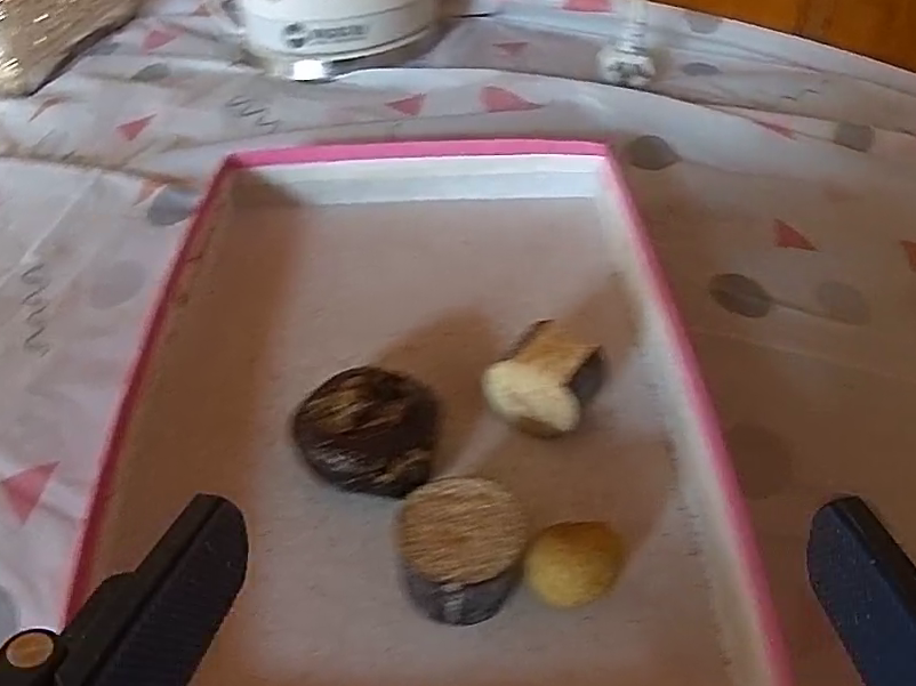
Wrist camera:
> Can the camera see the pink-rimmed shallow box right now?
Yes.
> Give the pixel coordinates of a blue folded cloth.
Not in frame.
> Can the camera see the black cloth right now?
No.
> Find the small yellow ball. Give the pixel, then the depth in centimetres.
column 575, row 565, 18.0 cm
